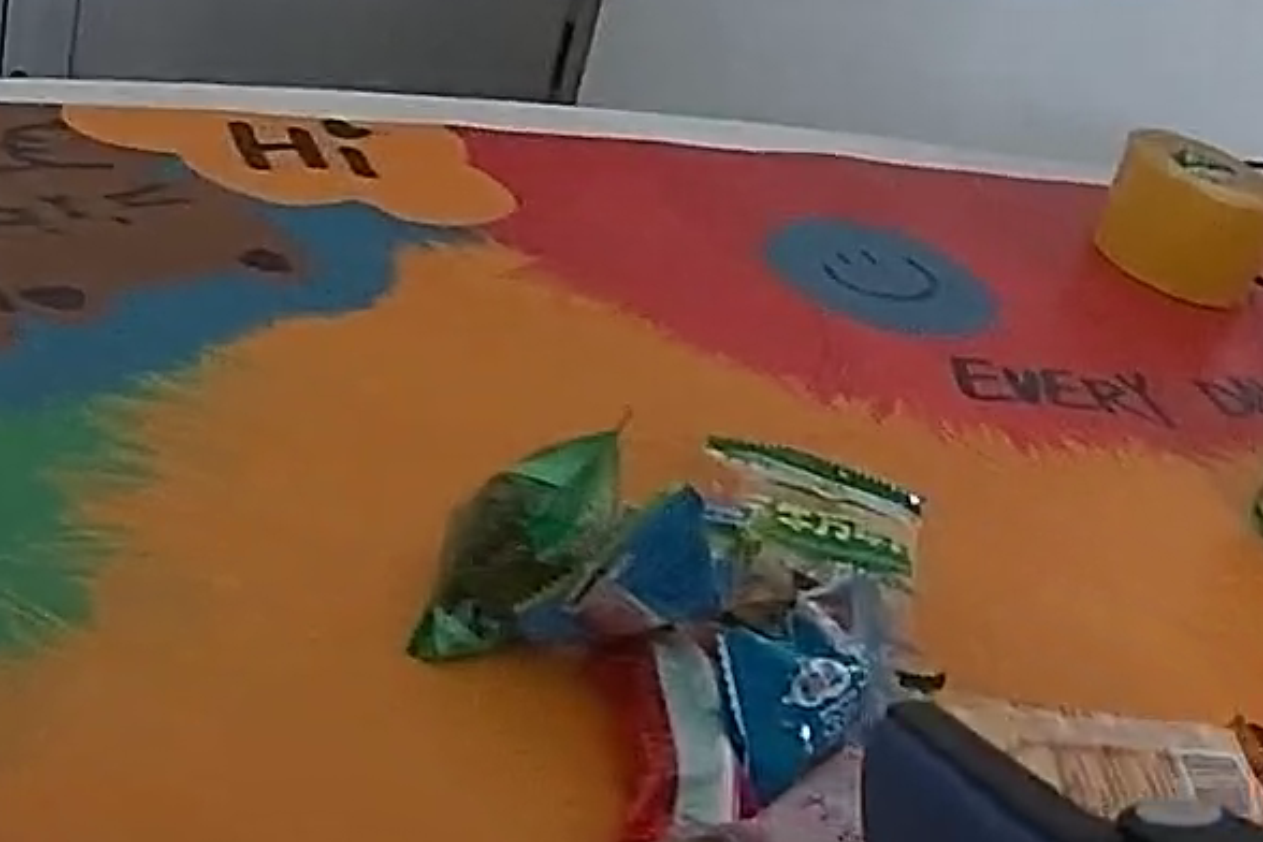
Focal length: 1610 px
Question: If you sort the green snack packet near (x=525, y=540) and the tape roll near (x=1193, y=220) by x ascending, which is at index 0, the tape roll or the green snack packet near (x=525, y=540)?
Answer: The green snack packet.

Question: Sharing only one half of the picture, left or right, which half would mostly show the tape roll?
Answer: Right.

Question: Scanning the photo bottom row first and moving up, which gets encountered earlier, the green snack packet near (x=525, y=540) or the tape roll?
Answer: The green snack packet.

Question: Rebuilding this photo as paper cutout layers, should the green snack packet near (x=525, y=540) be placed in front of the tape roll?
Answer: Yes.

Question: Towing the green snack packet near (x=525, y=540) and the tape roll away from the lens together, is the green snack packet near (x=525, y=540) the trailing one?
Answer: Yes.

